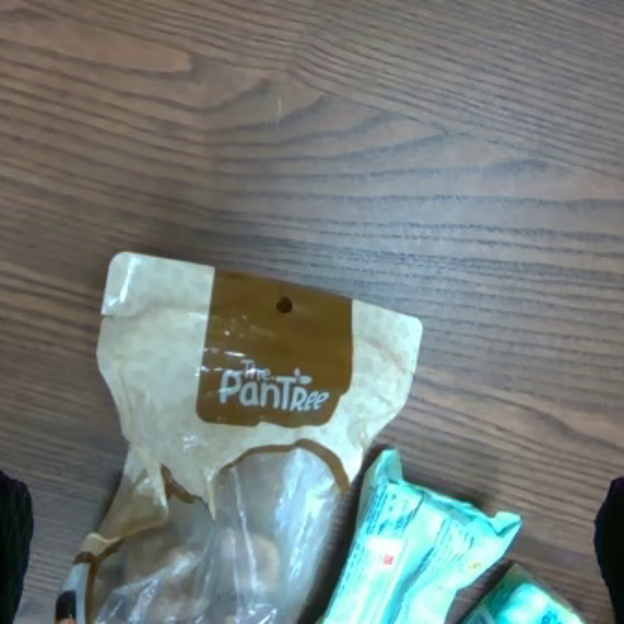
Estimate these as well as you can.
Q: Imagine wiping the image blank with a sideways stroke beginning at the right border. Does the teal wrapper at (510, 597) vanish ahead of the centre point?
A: yes
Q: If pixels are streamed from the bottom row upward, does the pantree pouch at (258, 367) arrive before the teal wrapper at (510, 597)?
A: no
